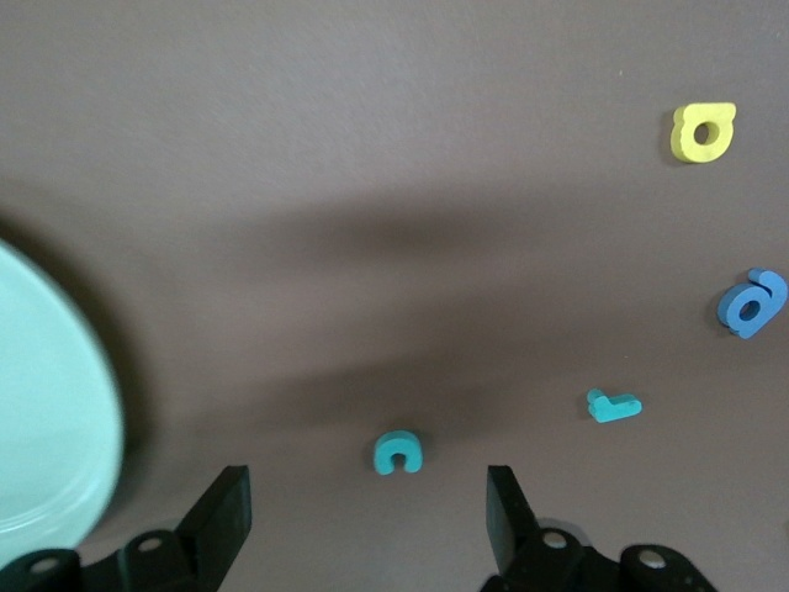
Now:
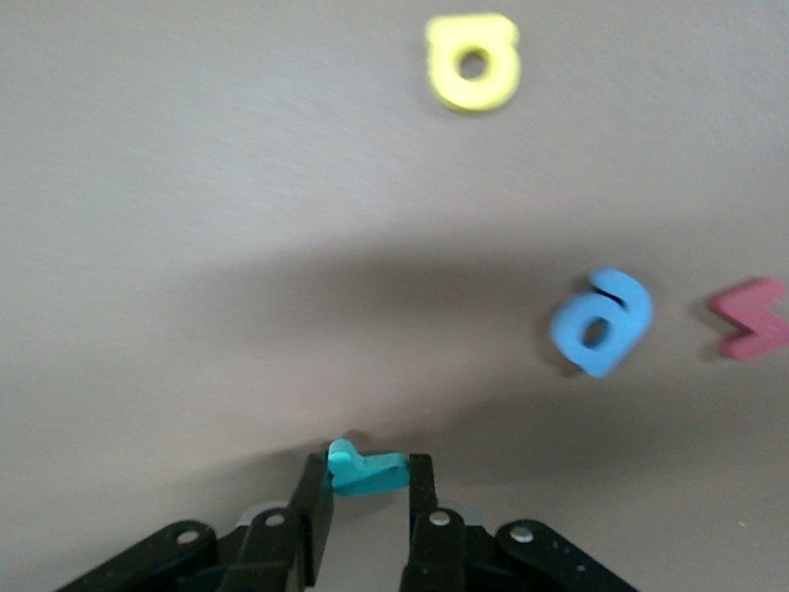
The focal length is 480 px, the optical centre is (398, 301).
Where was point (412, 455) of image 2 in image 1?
on the gripper
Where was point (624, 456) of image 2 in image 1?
[748, 390]
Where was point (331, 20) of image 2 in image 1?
[614, 97]
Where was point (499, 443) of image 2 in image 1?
[671, 378]
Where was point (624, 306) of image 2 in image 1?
[771, 294]
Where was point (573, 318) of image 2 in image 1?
[736, 300]
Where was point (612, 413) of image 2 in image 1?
[745, 362]
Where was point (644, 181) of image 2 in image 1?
out of view
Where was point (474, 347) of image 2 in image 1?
[667, 315]
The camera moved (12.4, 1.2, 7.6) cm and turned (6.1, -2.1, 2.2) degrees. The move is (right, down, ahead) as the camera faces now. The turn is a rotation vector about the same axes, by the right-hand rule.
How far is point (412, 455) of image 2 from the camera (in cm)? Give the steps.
Match in image 1: it moves with the camera, so can't triangulate
Depth ≈ 15.8 cm
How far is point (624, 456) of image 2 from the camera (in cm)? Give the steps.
Match in image 1: (748, 390)
Lens distortion: small
Corrected for the turn = (748, 390) rotated by (-6.1, 2.1, -2.2) degrees = (789, 433)
Disparity in x = 789 − 624 = 165 px
Pixels from centre = 789 − 398 = 391 px
Depth = (focal length × move right − pixels from centre × move ahead) ÷ disparity = (480 × 12.4 − 391 × 7.6) ÷ 165 = (5952 − 2971.6) ÷ 165 = 2980.4 ÷ 165 = 18.1 cm
